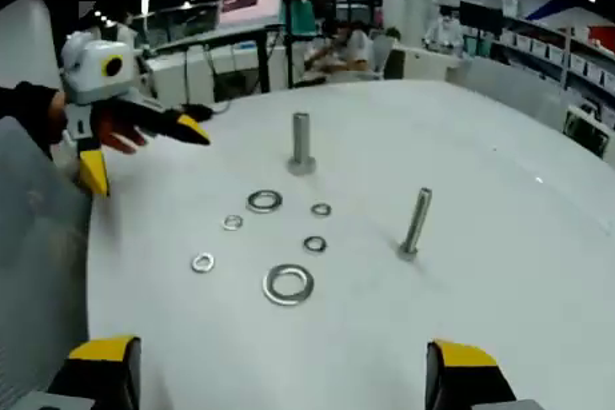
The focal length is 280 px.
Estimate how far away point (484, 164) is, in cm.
32.2
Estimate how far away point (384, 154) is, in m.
0.348
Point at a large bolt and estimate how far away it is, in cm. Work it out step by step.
Position in the image: (302, 164)
Edges: (301, 112), (301, 174)
Apparent span = 174 - 112 = 62 px
Actual span ~ 6.7 cm
Distance = focal length * actual span / apparent span = 280 * 6.7 / 62 = 30.3 cm
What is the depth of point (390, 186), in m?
0.284
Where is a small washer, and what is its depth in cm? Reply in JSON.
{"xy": [203, 262], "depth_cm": 21.5}
